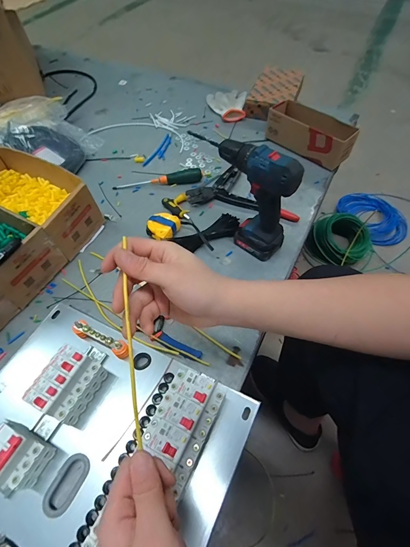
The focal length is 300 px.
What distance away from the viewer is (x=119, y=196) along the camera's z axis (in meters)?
0.768

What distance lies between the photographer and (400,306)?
1.073 ft

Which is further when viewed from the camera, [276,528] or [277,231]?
[276,528]

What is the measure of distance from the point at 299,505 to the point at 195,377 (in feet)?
1.935

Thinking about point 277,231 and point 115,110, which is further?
point 115,110

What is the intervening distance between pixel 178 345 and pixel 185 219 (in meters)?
0.306

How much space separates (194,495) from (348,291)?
13.18 inches

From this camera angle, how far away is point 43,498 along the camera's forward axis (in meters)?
0.399

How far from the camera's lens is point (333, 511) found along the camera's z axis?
74.0 cm

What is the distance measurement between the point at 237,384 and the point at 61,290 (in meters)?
0.386

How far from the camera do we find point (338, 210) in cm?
132.5

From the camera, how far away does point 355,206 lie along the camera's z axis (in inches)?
53.07

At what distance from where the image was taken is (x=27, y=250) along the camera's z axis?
53.9 centimetres

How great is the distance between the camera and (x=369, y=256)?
120.2cm

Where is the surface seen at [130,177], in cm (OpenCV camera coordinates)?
(-20.1, -26.0, 81.5)

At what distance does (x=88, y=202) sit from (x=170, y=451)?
1.632 ft

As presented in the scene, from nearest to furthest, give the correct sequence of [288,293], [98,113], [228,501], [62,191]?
[288,293], [62,191], [228,501], [98,113]

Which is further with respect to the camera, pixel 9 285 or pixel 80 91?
pixel 80 91

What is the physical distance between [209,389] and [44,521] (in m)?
0.269

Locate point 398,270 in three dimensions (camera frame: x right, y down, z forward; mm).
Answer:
(775, -13, 1203)

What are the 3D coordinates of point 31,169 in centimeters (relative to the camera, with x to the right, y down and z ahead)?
(-41.6, -24.9, 72.0)

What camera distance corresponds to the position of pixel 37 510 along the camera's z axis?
39.7 cm

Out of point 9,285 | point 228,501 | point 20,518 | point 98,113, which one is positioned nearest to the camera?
point 20,518
